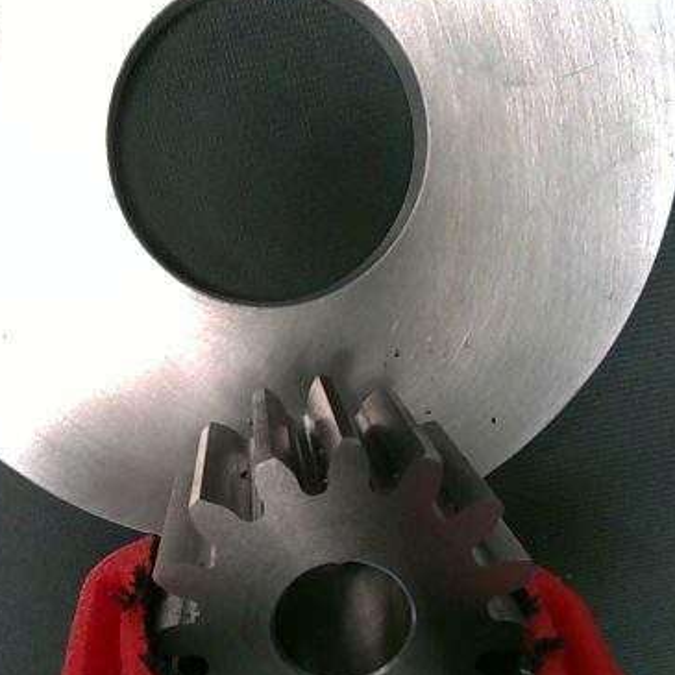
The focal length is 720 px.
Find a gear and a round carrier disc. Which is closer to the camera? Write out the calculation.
Gear: pixel (339, 572), depth: about 8.5 cm
Round carrier disc: pixel (84, 361), depth: about 11.9 cm
Compare the depths: 8.5 < 11.9
Closer to the camera: gear
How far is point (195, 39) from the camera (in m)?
0.112
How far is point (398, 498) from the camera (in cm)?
7.5
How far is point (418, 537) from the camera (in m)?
0.076
